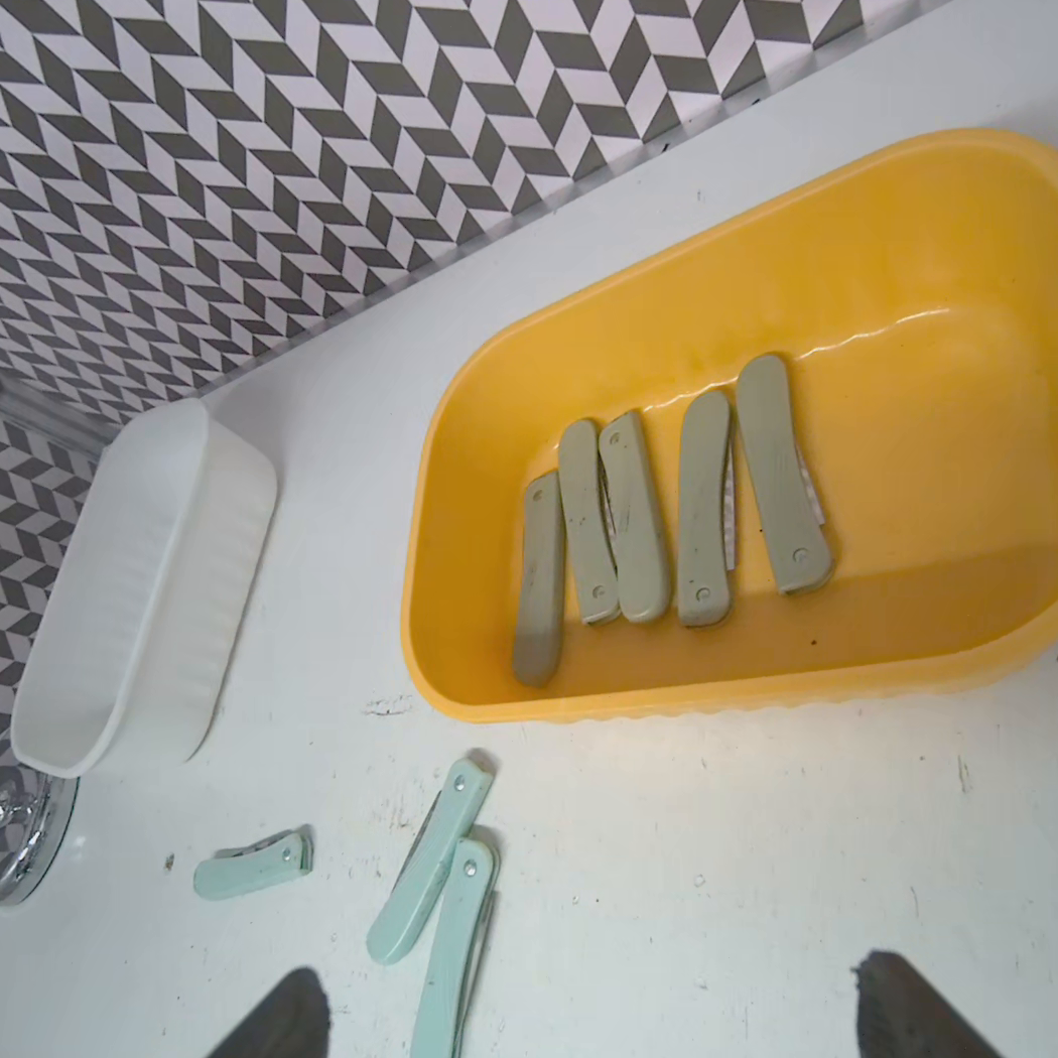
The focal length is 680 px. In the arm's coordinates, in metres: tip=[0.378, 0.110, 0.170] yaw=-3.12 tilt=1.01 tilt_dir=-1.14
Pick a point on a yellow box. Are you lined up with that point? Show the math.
Yellow box: pixel (926, 286)
Where the gripper would land if lowered straight down: (798, 965)
Gap right in the picture ≈ 0.082 m
Gap up in the picture ≈ 0.210 m
Picture right, in the arm's axes = (cos(yaw), sin(yaw)) = (cos(-3.12), sin(-3.12)) = (-1.000, -0.022)
Picture up, in the arm's axes = (-sin(yaw), cos(yaw)) = (0.022, -1.000)
Move = gap right × picture right + gap up × picture up = 0.082 × (-1.000, -0.022) + 0.210 × (0.022, -1.000) = (-0.077, -0.212) m
New position = tip + move = (0.378, 0.110) + (-0.077, -0.212) = (0.301, -0.102) m
Length of the move = √((-0.077)² + (-0.212)²) = 0.226 m
Lined up (within 0.02 m)? 0.226 ≥ 0.02, so no
